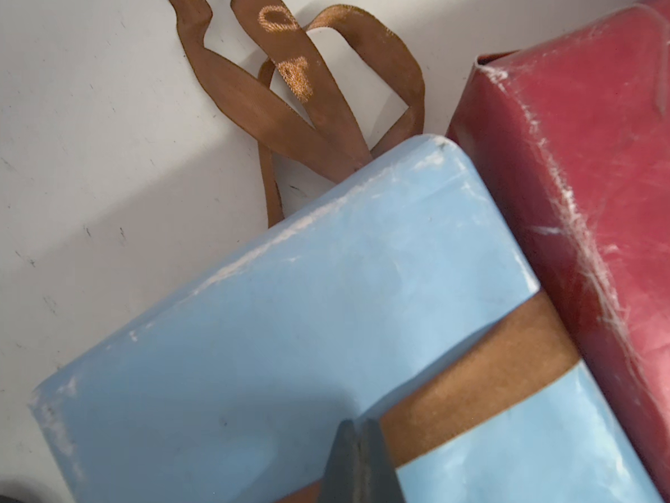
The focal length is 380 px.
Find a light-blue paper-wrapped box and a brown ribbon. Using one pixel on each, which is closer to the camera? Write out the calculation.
Light-blue paper-wrapped box: at (191, 419), depth ≈ 9.2 cm
Brown ribbon: at (325, 145), depth ≈ 17.7 cm
Compare the depths: 9.2 < 17.7
Closer: light-blue paper-wrapped box
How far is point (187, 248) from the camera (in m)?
0.19
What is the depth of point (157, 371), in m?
0.09
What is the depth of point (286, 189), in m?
0.19
